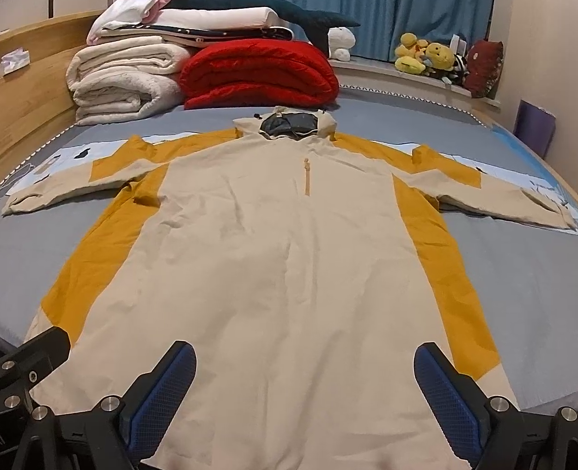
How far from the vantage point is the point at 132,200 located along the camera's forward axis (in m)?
0.484

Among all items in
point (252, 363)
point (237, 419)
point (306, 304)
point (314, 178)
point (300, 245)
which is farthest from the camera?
point (314, 178)

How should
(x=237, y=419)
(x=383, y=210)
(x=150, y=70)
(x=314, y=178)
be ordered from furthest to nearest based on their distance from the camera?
1. (x=150, y=70)
2. (x=314, y=178)
3. (x=383, y=210)
4. (x=237, y=419)

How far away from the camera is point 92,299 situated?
304 mm

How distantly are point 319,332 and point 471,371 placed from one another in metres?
0.174

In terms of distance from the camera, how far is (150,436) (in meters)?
0.061

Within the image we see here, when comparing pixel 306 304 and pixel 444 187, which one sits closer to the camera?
pixel 306 304

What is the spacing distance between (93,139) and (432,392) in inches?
45.61

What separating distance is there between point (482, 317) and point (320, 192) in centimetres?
33.2

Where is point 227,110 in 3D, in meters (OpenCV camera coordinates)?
(-0.224, -0.451, 0.945)

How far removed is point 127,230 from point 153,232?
5.9 centimetres

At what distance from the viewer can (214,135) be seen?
723 mm

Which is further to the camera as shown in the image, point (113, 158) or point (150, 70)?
point (150, 70)

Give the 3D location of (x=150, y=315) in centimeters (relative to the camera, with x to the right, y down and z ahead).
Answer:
(-15.9, 8.8, 29.0)

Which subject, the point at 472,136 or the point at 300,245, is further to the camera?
the point at 472,136

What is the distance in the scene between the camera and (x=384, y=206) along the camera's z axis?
474 mm

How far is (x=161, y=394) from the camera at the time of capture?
0.241ft

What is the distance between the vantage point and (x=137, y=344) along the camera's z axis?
0.262 meters

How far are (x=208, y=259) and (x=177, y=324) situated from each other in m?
0.095

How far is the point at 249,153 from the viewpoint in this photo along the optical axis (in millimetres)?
621

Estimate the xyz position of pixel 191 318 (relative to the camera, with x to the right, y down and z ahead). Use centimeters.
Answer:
(-10.7, 8.8, 28.6)

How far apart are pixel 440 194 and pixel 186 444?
55.7 cm

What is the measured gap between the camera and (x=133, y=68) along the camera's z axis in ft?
2.851
